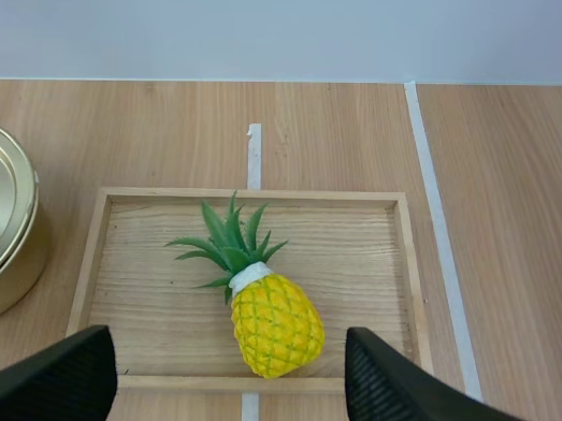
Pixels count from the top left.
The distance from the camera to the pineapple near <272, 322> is 0.26 m.
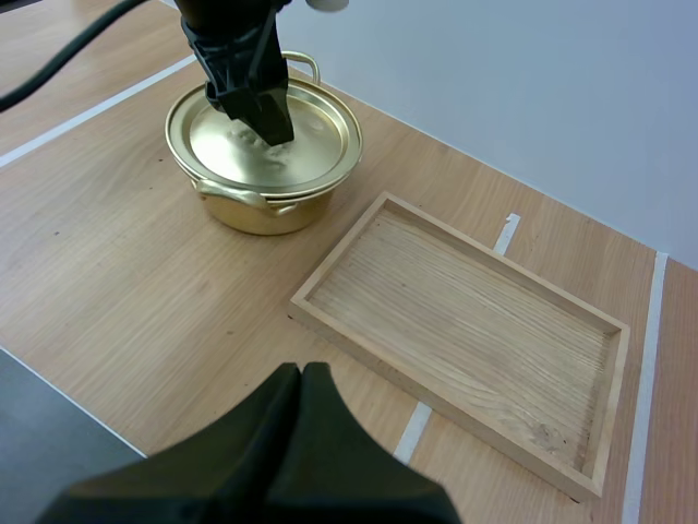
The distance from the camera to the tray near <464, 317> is 0.38 m.
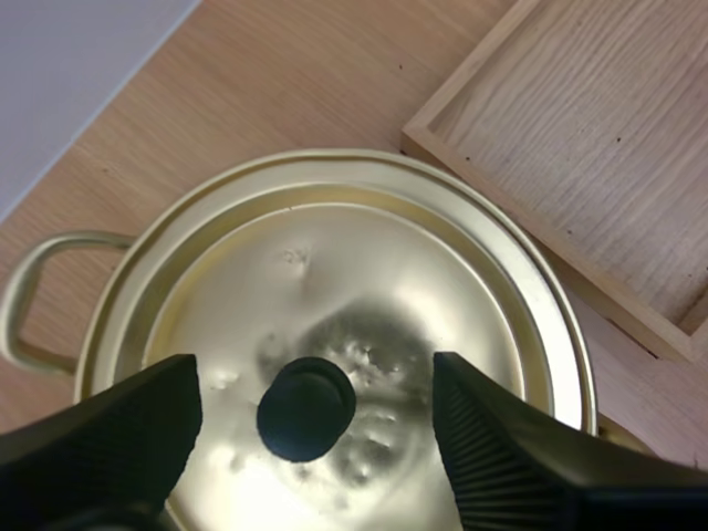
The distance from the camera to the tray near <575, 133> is 0.21 m.
